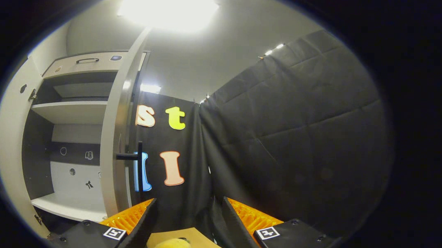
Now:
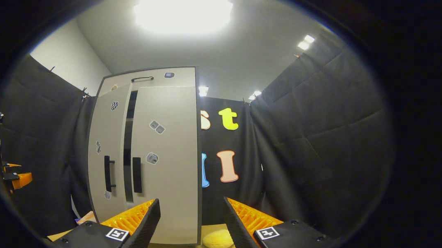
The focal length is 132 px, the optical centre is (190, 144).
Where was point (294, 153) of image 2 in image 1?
[247, 154]
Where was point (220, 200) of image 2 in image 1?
[165, 207]
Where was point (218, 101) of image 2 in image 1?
[168, 99]
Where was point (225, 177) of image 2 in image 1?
[170, 180]
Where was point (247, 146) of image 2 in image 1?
[194, 147]
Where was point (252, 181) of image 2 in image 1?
[199, 185]
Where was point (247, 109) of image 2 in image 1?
[197, 109]
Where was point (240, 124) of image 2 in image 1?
[187, 124]
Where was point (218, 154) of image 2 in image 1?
[161, 154]
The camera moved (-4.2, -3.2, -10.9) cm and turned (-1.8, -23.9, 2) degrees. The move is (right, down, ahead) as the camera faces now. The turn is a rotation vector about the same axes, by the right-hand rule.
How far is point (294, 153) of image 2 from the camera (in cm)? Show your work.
Match in image 1: (247, 154)
Lens distortion: too large to triangulate
Estimated depth ≈ 66.6 cm
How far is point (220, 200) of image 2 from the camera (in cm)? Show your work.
Match in image 1: (165, 207)
Lens distortion: too large to triangulate
Estimated depth ≈ 99.7 cm
